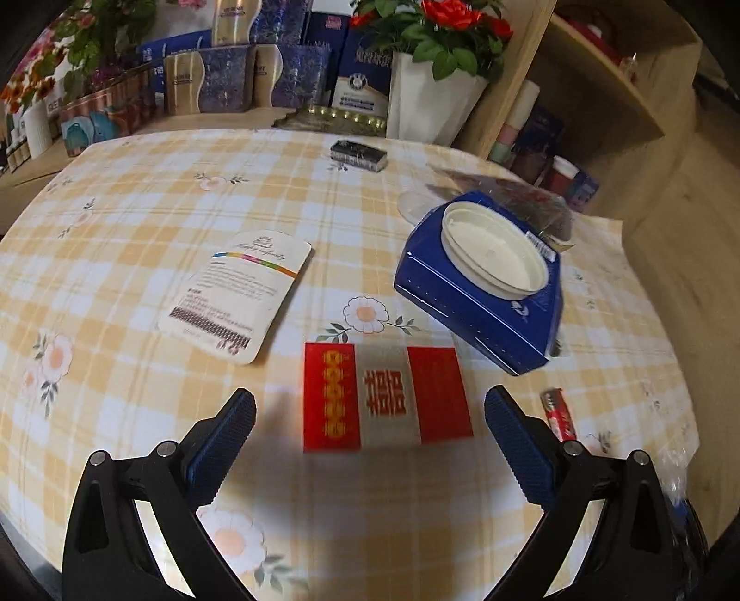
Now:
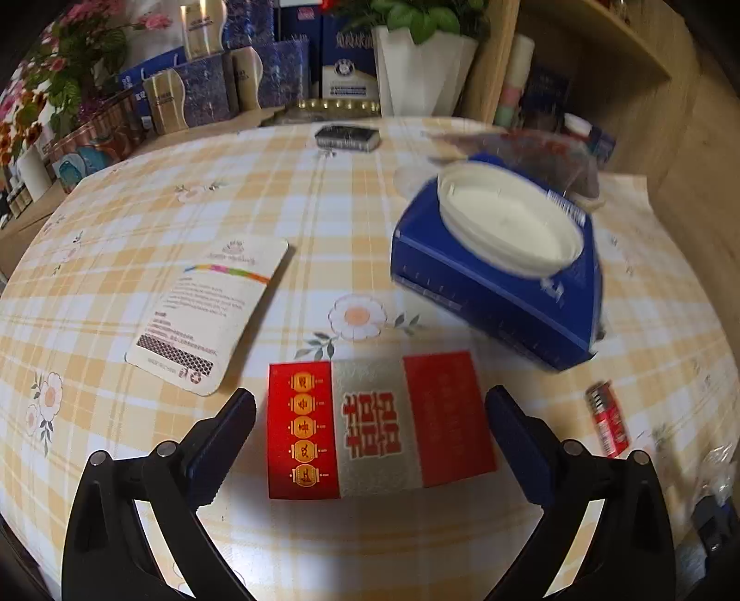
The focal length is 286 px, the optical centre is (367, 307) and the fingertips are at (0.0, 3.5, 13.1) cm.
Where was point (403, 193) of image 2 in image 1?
[405, 215]
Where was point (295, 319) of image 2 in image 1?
[315, 310]
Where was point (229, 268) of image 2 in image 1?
[260, 260]
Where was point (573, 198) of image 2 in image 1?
[548, 238]
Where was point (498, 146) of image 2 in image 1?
[491, 188]
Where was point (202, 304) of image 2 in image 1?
[237, 287]
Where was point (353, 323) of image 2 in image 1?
[362, 318]
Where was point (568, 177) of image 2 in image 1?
[546, 220]
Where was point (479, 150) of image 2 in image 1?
[474, 188]
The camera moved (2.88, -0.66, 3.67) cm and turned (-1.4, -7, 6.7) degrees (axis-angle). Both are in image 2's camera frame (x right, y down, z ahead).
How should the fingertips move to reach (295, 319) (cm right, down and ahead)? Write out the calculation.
Same point in image 1: (315, 310)
Lens distortion: small
Without the rotation = (315, 310) rotated by (1.4, 7, -6.7) degrees = (351, 307)
Shift in x = 351 - 295 = 56 px
Pixels from centre = 351 - 367 = -16 px
Depth = (focal length * move right - pixels from centre * move ahead) / shift = (286 * 2.88 - (-16) * 3.67) / 56 = (823.68 - (-58.72)) / 56 = 882.4 / 56 = 15.8 cm
Right of the camera = (x - centre x) * depth / focal length = (295 - 367) * 15.8 / 286 = -4.0 cm
Down from the camera = (y - centre y) * depth / focal length = (319 - 307) * 15.8 / 286 = 0.7 cm
From the fingertips = (right, down, depth) - fingertips = (-4.0, 0.7, 15.8) - (0.0, 3.5, 13.1) = (-4.0, -2.8, 2.7) cm
Between the fingers? no
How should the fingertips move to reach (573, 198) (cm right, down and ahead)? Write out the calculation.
Same point in image 1: (548, 238)
Lens distortion: too large to triangulate
Depth ≈ 18.8 cm
Right of the camera ≈ 18.0 cm
Down from the camera ≈ -9.6 cm
From the fingertips = (right, down, depth) - fingertips = (18.0, -9.6, 18.8) - (0.0, 3.5, 13.1) = (18.0, -13.1, 5.7) cm
Between the fingers? no
